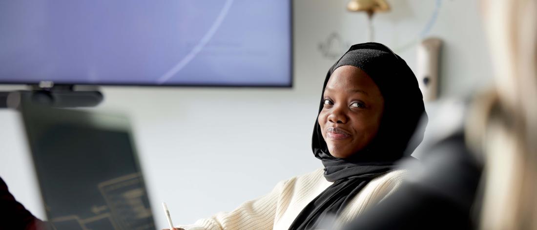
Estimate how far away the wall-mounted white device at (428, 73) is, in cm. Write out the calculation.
Edges: (430, 37), (425, 101)
Actual size ≈ 30.1 cm
Size in the image = √((430 - 425)² + (101 - 37)²) = 64 px
Focal length ≈ 560 px
Depth = focal length × actual size / size in the image = 560 × 30.1 / 64 = 263.4 cm
